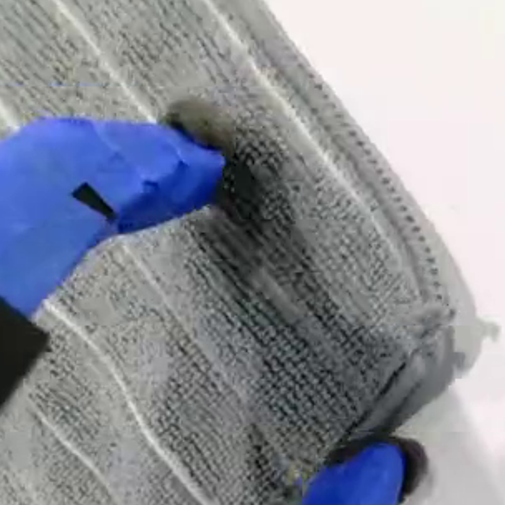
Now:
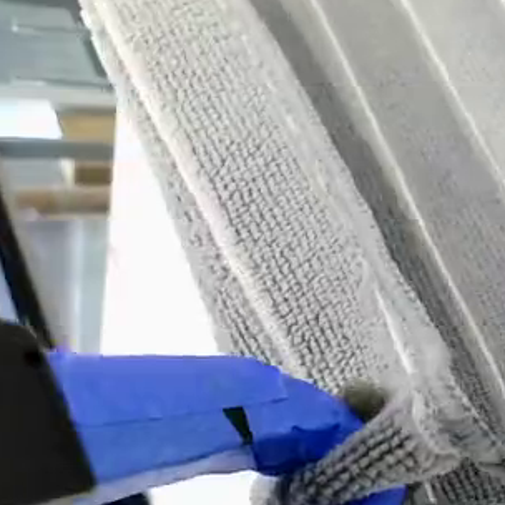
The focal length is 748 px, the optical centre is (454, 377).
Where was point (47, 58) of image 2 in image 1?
out of view
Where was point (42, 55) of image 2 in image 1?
out of view
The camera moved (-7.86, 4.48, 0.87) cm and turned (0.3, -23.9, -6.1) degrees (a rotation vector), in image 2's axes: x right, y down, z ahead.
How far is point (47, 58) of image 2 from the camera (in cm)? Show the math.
Same point in image 1: out of view, so can't triangulate
Estimated depth ≈ 238.5 cm
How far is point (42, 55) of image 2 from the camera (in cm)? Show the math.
Same point in image 1: out of view, so can't triangulate
Estimated depth ≈ 237.8 cm
